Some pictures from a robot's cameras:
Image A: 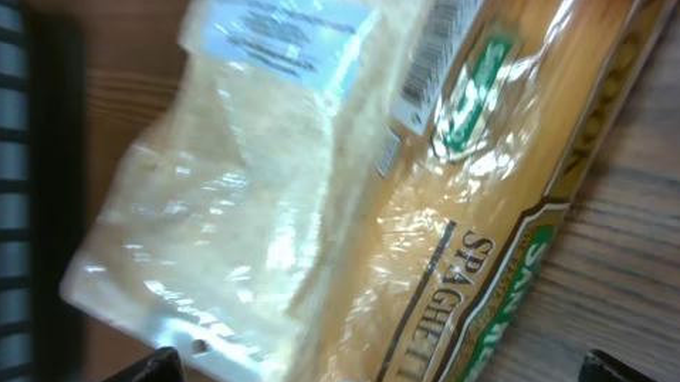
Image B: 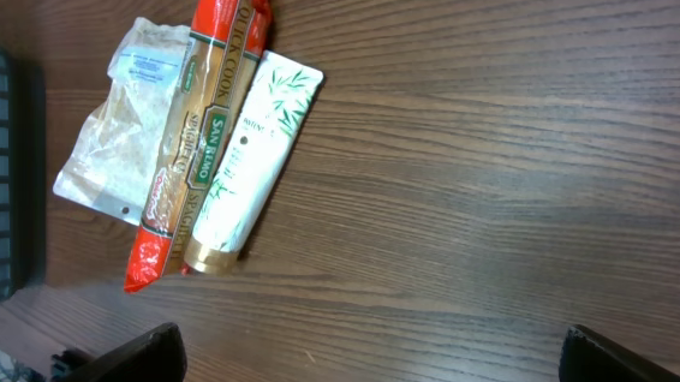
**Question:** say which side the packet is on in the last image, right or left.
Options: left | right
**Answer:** left

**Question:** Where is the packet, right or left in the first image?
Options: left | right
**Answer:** right

